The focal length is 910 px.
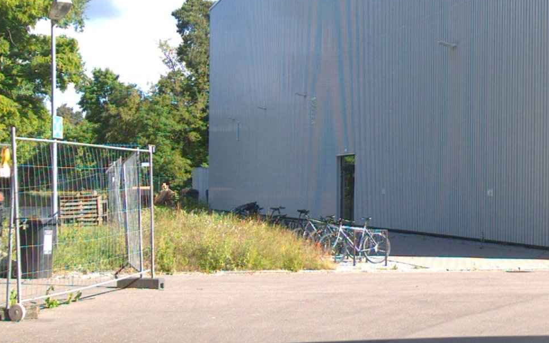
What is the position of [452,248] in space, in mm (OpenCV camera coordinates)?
(5004, 2044, 25285)

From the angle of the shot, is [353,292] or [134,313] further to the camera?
[353,292]

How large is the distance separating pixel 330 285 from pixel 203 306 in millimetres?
3338

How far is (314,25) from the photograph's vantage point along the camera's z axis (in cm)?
4358

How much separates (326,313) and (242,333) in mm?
1712

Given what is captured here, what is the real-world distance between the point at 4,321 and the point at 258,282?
18.0 feet

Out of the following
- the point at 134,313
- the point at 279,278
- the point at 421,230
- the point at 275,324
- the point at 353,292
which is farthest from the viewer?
the point at 421,230

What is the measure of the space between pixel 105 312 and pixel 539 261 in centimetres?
1250

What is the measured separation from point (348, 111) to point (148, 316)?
28989 millimetres

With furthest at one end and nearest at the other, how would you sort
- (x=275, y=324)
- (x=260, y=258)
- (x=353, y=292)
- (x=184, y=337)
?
(x=260, y=258), (x=353, y=292), (x=275, y=324), (x=184, y=337)

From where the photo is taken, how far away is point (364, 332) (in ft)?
31.1

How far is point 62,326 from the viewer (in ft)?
33.0

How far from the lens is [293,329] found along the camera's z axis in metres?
9.64

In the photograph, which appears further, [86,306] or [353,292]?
[353,292]

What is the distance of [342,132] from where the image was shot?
130 feet

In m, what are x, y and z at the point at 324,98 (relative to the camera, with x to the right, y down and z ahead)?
(2.33, -3.20, 41.98)

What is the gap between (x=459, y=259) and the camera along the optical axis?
69.3 feet

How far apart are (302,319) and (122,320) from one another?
6.81 feet

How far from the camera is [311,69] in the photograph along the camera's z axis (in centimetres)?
4418

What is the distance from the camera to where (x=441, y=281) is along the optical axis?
15.4 metres

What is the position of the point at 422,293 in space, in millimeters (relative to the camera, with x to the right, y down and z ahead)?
(2148, 1684, 13102)

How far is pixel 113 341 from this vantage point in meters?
9.09
